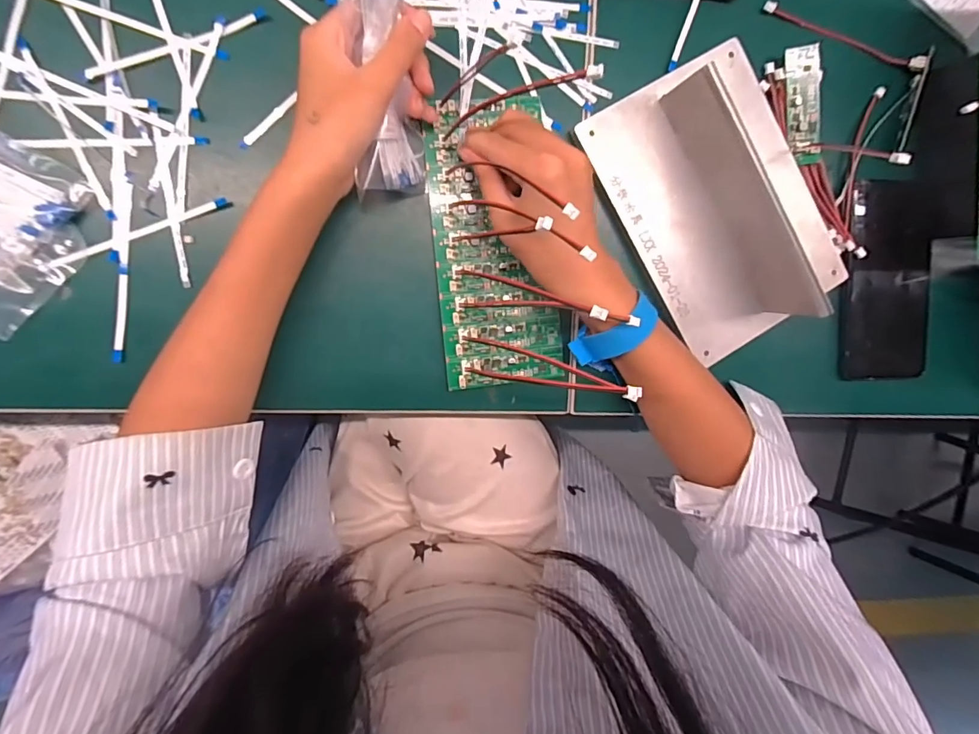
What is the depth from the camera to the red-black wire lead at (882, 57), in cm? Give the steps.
Edge pixels: (761, 8), (928, 67)
Actual size parallel to the image plane ≈ 13.5 cm
Size in pixels = √((928 − 761)² + (67 − 8)²) = 177 px
Focal length ≈ 470 px
Distance = focal length × actual size / size in pixels = 470 × 13.5 / 177 = 35.8 cm
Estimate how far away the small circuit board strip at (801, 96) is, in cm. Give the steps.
Edge pixels: (803, 45), (808, 163)
Actual size parallel to the image plane ≈ 8.9 cm
Size in pixels = √((808 − 803)² + (163 − 45)²) = 118 px
Distance = focal length × actual size / size in pixels = 470 × 8.9 / 118 = 35.4 cm
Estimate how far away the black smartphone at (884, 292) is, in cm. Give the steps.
Edge pixels: (888, 179), (880, 380)
Actual size parallel to the image plane ≈ 15.8 cm
Size in pixels = √((888 − 880)² + (380 − 179)²) = 201 px
Distance = focal length × actual size / size in pixels = 470 × 15.8 / 201 = 36.9 cm
